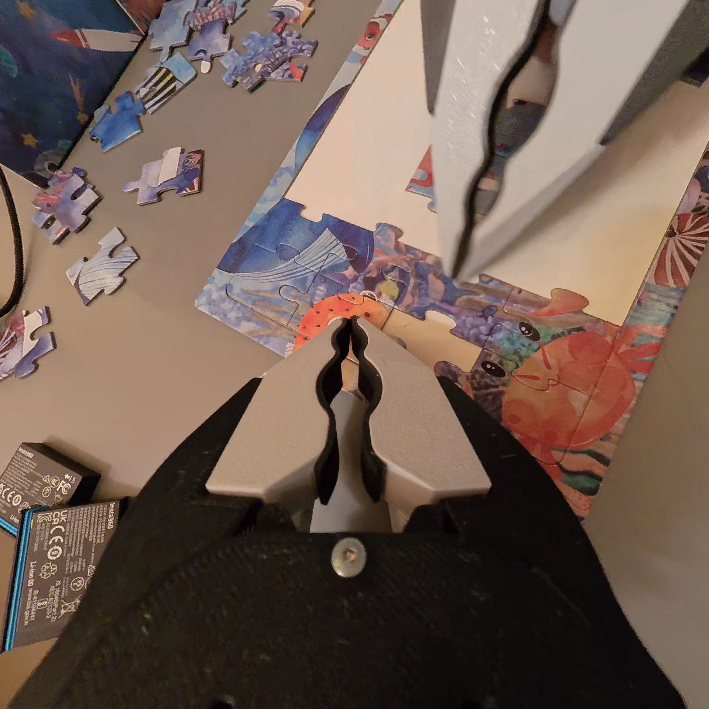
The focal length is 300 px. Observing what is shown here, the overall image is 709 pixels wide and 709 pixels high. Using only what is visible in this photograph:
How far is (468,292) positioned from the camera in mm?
147

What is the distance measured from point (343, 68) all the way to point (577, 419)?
245 millimetres

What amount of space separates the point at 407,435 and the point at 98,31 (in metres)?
0.361

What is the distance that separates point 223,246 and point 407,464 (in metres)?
0.173

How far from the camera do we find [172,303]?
0.181 metres

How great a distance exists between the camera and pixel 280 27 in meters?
0.213

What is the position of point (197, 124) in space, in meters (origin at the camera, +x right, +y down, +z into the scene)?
(-0.112, -0.163, 0.211)

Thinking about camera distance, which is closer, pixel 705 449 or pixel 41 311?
pixel 705 449

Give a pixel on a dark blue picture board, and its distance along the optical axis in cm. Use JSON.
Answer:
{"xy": [46, 76], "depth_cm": 20.7}

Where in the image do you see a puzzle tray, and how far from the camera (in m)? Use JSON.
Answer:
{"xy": [368, 126], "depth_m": 0.179}

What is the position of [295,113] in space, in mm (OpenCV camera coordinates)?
(-38, -158, 195)

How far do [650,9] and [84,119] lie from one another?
0.337 metres

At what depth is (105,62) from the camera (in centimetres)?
22.9

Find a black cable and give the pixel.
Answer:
(18, 240)

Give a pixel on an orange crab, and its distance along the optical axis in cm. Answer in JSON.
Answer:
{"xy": [552, 403], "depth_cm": 12.9}

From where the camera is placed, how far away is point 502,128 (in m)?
0.161

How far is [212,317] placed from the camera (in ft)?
0.566

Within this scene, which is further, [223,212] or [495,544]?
[223,212]

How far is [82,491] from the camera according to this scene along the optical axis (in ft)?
0.517

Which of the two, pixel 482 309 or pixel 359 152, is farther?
pixel 359 152

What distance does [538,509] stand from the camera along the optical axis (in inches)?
2.41
